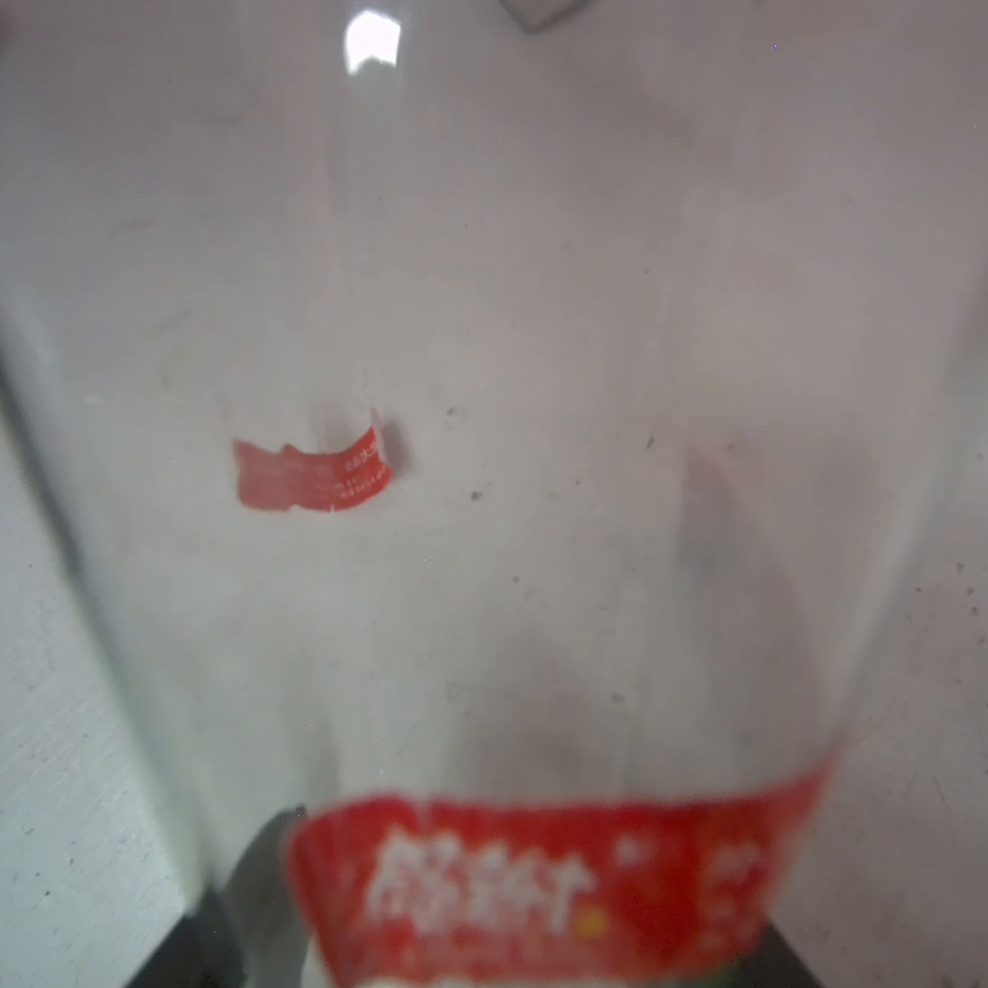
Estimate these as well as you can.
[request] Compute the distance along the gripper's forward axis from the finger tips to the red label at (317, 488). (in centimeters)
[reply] The red label at (317, 488): 9.8 cm.
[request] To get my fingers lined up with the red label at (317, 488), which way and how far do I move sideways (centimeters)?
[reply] Just about 5.0 cm left.
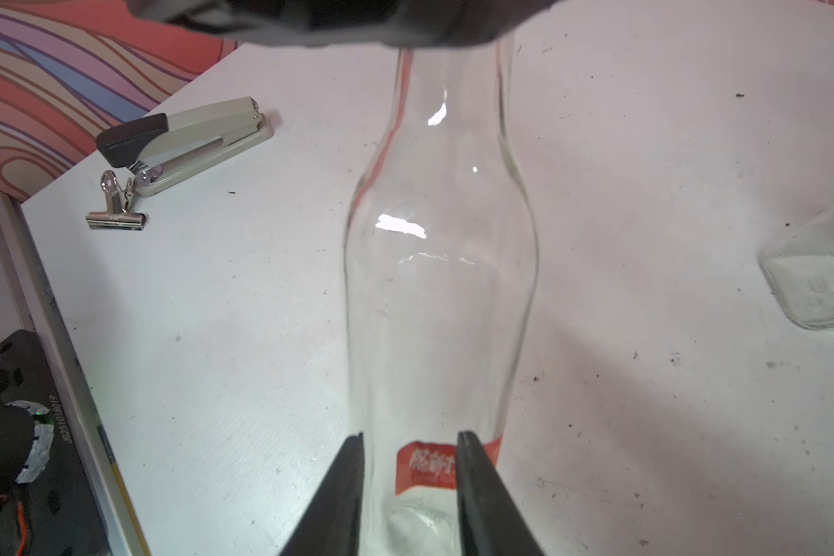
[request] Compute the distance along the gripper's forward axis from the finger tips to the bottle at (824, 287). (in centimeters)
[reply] The bottle at (824, 287): 13.6 cm.
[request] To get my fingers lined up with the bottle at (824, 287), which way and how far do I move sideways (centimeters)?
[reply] Just about 27.1 cm right.
